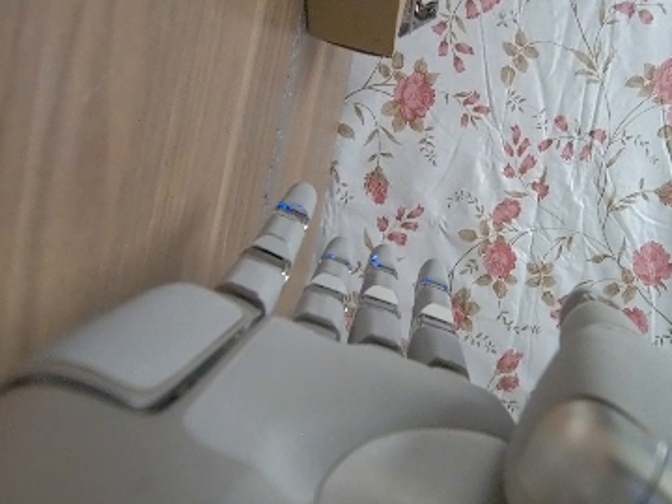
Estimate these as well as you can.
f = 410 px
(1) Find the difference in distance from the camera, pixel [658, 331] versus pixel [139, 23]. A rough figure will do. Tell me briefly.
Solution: About 41 cm.
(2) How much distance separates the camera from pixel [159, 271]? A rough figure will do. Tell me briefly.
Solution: Around 19 cm.
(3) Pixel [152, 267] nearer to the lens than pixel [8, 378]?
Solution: No.
